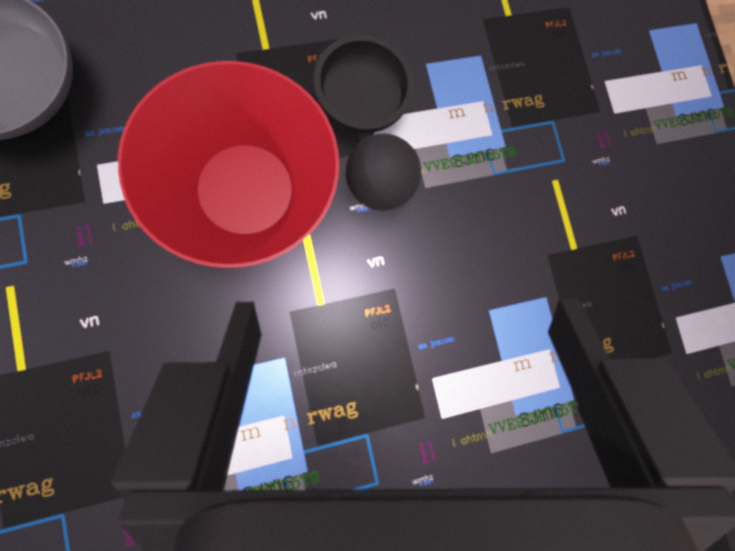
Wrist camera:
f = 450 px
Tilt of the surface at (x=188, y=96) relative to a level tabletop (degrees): 61
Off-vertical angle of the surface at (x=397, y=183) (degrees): 52
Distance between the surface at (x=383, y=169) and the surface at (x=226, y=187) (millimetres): 96
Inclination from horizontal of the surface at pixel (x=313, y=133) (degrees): 61
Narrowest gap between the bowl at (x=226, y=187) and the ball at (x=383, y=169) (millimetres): 13
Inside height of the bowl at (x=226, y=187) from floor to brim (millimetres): 43
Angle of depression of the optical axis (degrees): 80
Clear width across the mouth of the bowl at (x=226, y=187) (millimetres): 103
